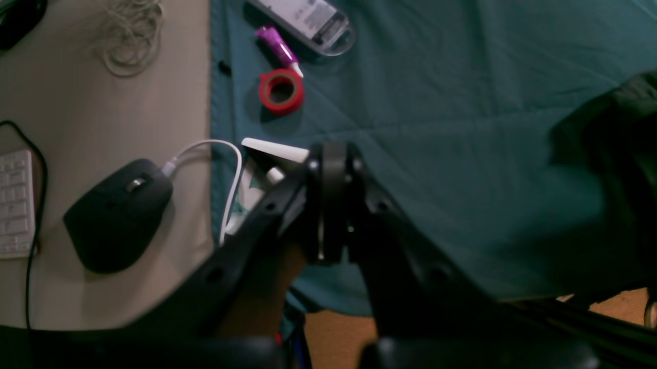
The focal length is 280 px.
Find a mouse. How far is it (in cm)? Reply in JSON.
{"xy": [118, 212], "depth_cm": 27.0}
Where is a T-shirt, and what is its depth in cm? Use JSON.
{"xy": [626, 144], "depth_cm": 26.0}
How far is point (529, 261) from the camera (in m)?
0.254
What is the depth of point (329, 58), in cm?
30.9
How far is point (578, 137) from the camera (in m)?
0.266
